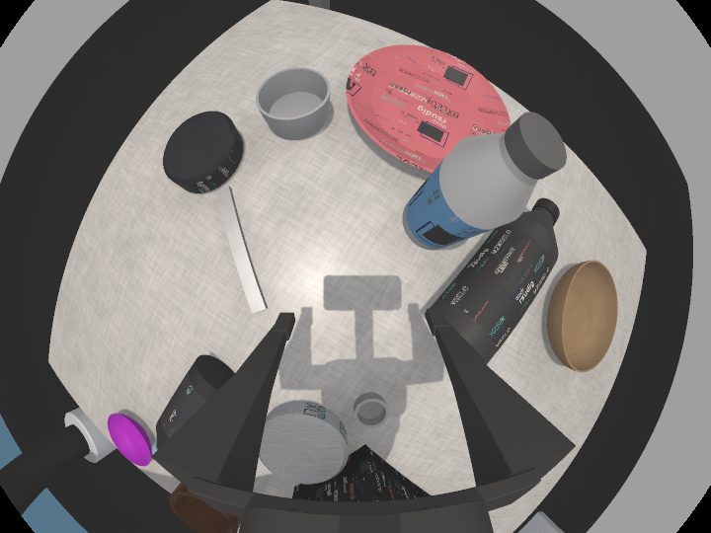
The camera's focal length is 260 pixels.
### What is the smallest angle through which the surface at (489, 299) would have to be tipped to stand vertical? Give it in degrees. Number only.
65

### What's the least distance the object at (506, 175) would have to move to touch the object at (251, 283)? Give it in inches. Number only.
5.7

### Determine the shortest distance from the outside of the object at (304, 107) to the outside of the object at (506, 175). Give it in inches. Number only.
4.5

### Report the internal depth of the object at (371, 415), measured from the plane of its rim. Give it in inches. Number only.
0.5

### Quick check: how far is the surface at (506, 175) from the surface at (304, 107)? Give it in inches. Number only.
8.7

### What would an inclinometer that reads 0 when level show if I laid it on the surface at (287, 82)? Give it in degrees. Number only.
85

